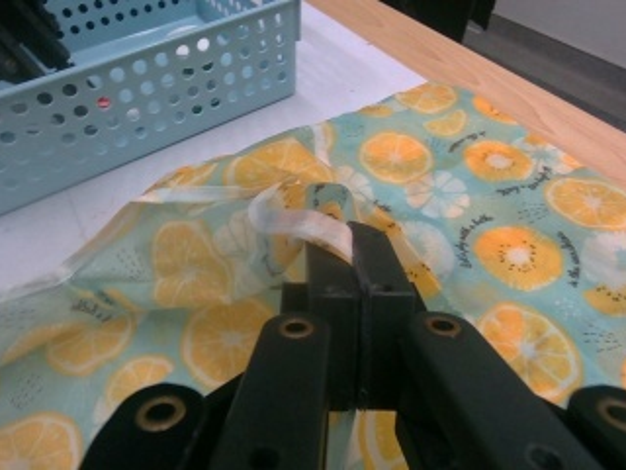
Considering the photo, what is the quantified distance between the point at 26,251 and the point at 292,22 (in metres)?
0.238

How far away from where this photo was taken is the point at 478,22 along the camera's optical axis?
1.708m

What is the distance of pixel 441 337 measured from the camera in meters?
0.070

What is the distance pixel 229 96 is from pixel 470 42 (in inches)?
63.42

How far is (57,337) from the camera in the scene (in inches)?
8.75

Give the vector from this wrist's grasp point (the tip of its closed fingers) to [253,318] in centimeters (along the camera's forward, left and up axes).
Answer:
(11.3, 3.8, -3.8)

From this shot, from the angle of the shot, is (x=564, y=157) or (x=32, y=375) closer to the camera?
(x=32, y=375)

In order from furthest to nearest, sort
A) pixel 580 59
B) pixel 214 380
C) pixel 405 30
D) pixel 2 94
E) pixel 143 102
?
pixel 580 59 → pixel 405 30 → pixel 143 102 → pixel 2 94 → pixel 214 380

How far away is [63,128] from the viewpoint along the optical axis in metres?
0.265

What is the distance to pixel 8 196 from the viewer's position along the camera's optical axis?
0.275m

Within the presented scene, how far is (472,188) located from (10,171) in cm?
29.7

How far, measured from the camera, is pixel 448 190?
11.05 inches

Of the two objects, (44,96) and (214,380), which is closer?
(214,380)

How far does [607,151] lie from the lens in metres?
0.334

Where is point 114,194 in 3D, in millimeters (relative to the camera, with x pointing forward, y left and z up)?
(293, 139, 28)

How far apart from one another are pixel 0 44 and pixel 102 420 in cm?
24.2

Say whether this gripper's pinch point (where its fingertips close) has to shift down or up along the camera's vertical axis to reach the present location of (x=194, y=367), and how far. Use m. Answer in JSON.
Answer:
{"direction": "down", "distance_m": 0.060}

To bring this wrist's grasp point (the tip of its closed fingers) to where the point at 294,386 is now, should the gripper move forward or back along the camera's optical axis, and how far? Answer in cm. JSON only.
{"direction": "back", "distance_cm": 5.5}

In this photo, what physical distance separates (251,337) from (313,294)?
0.490 feet

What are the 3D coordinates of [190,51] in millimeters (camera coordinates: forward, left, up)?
(278, 81, 121)

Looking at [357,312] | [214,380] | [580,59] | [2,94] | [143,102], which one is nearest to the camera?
[357,312]

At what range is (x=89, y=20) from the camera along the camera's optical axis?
1.334 ft

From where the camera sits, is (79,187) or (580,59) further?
(580,59)

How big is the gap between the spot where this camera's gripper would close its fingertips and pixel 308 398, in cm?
6.0

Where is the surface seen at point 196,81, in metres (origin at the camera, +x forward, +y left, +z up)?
(0.297, 0.082, 0.108)

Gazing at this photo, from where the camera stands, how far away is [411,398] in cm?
7.4

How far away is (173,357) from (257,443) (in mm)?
185
